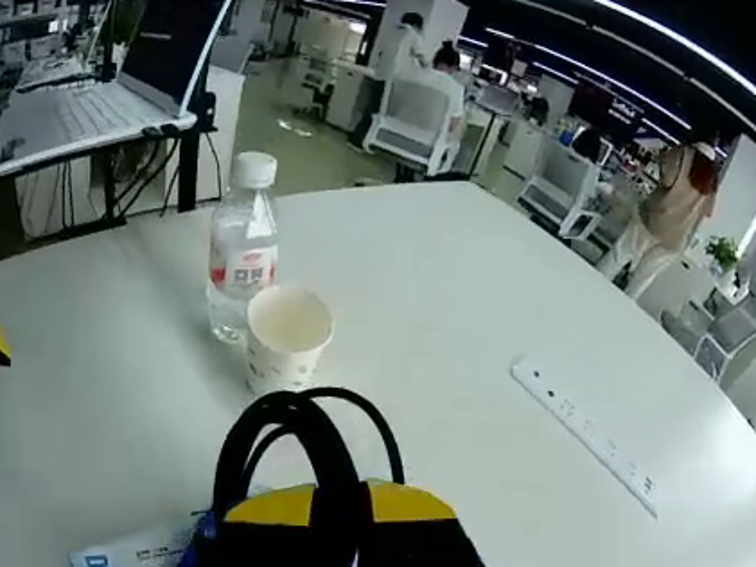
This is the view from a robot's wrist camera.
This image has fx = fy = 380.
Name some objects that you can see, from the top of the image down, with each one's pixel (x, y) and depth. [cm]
white office chair: [311, 76]; 397.5 cm
white office chair: [412, 121]; 215.0 cm
white office chair: [561, 192]; 213.1 cm
clear plastic bottle: [245, 230]; 28.3 cm
white paper cup: [290, 327]; 29.4 cm
white power strip: [530, 375]; 42.7 cm

